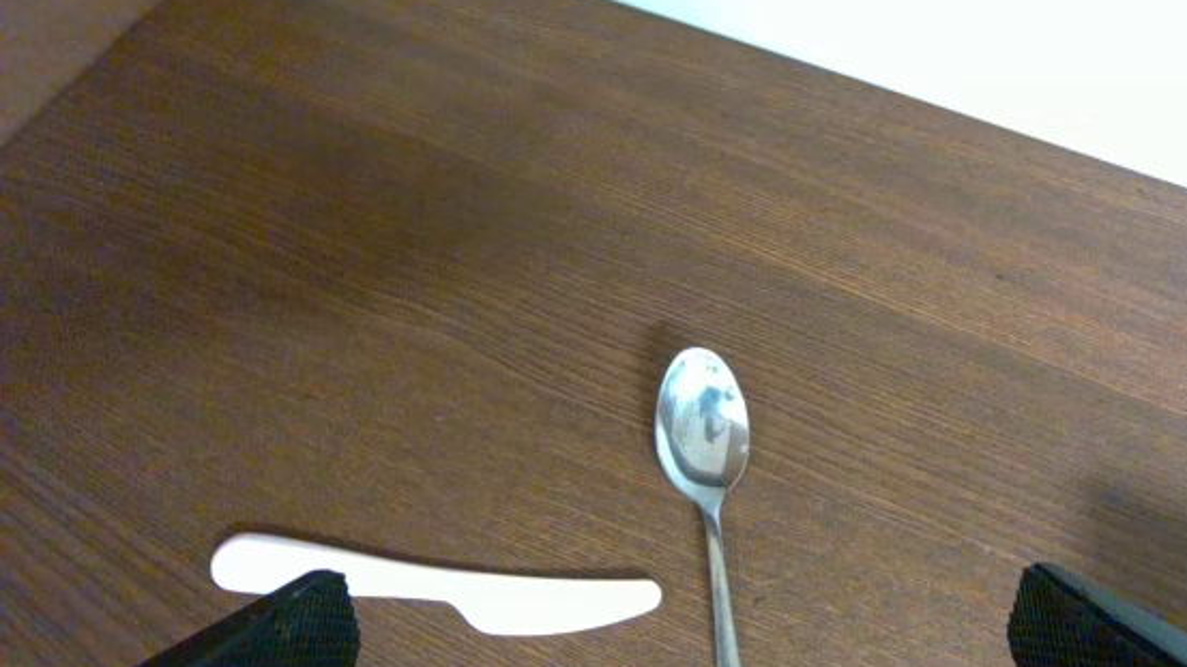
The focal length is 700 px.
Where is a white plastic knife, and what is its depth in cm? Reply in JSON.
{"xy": [511, 605], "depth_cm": 27.7}
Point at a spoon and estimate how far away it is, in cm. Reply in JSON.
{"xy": [702, 419], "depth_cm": 29.6}
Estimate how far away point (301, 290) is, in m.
0.336
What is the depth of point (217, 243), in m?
0.345
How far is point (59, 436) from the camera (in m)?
0.299
